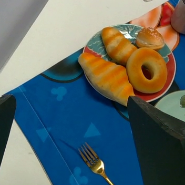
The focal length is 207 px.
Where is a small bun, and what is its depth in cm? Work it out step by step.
Position in the image: (149, 37)
Edge pixels: (136, 36), (164, 40)
Apparent size = √((164 − 136)² + (40 − 36)²) = 28 px
Actual size ≈ 6.3 cm
Distance from the camera = focal length × actual size ÷ apparent size = 207 × 6.3 ÷ 28 = 46.6 cm
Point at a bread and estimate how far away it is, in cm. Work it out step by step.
Position in the image: (105, 77)
Edge pixels: (81, 66), (133, 90)
Apparent size = √((133 − 81)² + (90 − 66)²) = 57 px
Actual size ≈ 12.1 cm
Distance from the camera = focal length × actual size ÷ apparent size = 207 × 12.1 ÷ 57 = 43.9 cm
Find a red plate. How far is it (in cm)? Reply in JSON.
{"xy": [171, 68], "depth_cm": 46.9}
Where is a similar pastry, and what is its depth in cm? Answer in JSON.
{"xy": [118, 44], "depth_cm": 47.2}
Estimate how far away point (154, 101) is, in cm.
45.1
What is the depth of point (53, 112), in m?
0.449
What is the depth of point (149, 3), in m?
0.594
